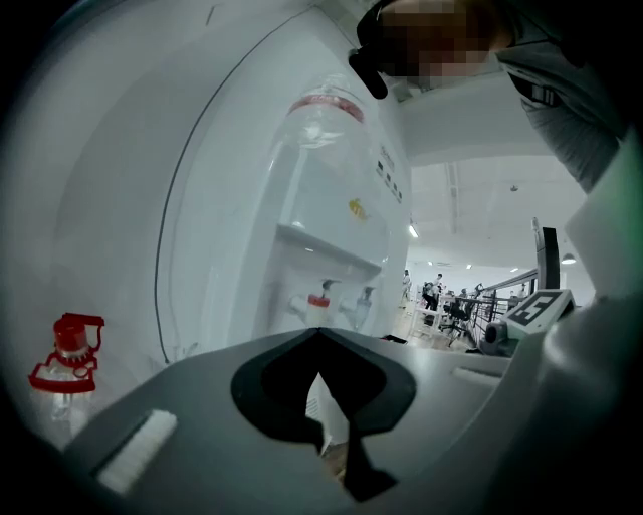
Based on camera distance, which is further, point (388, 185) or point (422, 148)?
point (422, 148)

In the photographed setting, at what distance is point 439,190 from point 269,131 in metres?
3.810

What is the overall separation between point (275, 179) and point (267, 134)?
1.185 ft

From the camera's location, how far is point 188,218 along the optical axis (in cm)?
25.6

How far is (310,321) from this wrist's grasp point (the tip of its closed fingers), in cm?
5.7

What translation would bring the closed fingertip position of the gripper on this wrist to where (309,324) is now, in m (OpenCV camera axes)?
(-0.021, 0.022, 0.051)

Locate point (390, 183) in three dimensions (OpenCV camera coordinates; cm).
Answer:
(49.9, -53.2, 98.0)

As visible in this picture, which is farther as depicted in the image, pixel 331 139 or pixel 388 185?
pixel 388 185

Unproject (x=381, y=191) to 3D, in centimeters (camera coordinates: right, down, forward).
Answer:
(38.1, -41.6, 88.4)

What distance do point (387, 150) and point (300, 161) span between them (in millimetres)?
1177

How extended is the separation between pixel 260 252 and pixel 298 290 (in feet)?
0.286

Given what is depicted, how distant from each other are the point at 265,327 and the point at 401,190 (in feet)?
4.523

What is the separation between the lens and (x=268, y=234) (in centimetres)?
13.5

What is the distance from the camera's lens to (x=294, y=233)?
0.161 m

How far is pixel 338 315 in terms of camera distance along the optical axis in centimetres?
26.2

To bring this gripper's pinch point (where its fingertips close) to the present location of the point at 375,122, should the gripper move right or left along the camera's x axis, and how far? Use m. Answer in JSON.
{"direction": "right", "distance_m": 0.375}

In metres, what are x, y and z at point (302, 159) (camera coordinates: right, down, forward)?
(-0.021, -0.110, 0.152)

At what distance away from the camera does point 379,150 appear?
862mm

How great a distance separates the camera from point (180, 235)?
24.6cm

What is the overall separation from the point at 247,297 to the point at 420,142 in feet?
6.736

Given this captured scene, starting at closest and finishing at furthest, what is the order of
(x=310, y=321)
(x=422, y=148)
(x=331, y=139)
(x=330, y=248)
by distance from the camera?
(x=310, y=321)
(x=330, y=248)
(x=331, y=139)
(x=422, y=148)

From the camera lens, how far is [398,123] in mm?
1141

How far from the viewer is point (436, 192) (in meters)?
2.793

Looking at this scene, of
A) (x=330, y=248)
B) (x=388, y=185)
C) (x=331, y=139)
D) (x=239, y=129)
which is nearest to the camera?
(x=330, y=248)

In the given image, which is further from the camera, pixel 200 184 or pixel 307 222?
pixel 200 184

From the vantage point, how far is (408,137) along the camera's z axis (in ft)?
4.406
